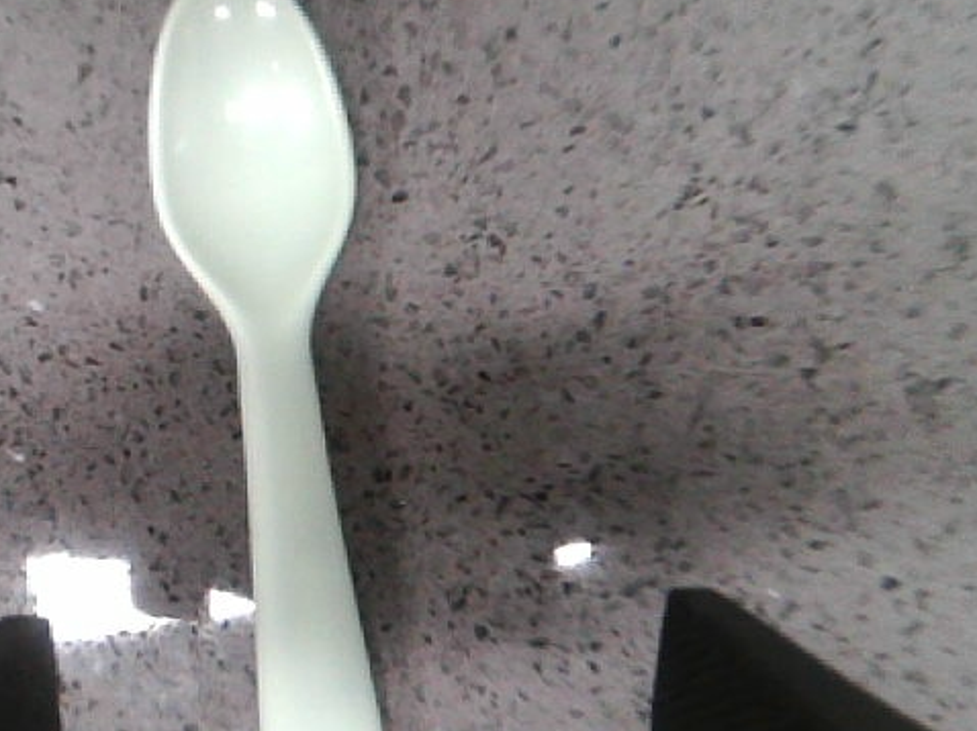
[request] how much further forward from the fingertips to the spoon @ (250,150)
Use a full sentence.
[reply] The gripper's remaining advance to be level with the spoon @ (250,150) is 6 cm.
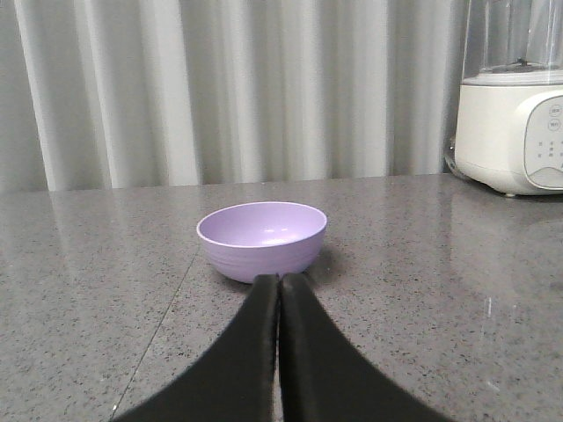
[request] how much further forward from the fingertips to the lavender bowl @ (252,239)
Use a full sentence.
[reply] The gripper's remaining advance to be level with the lavender bowl @ (252,239) is 34 cm.
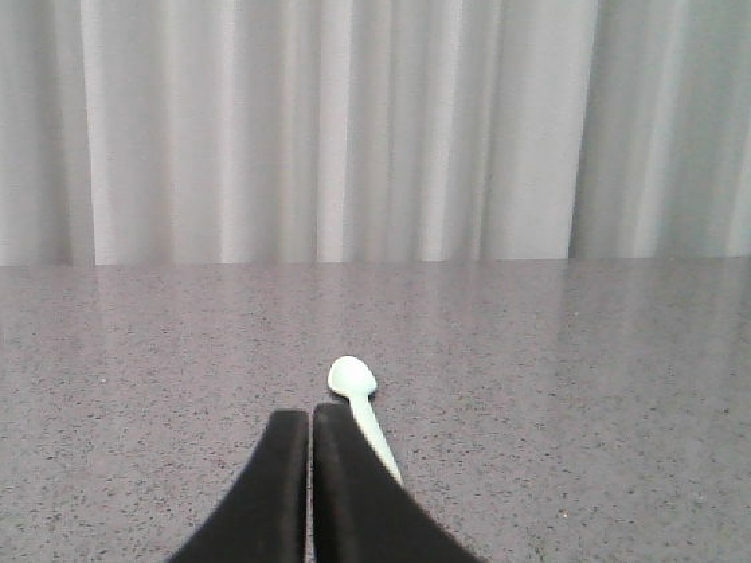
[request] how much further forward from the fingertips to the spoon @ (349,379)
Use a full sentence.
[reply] The gripper's remaining advance to be level with the spoon @ (349,379) is 29 cm.
